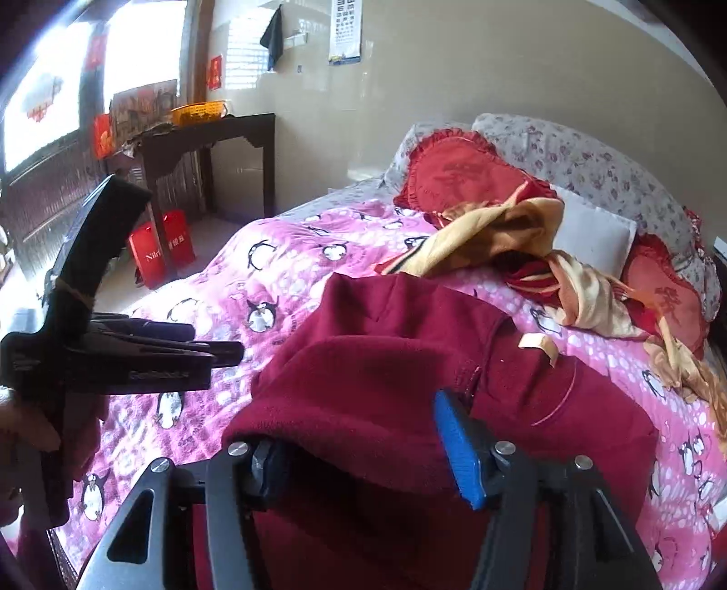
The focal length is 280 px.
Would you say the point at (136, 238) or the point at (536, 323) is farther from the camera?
point at (136, 238)

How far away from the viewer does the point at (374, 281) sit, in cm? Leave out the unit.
29.2

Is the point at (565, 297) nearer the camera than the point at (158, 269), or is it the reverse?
point at (565, 297)

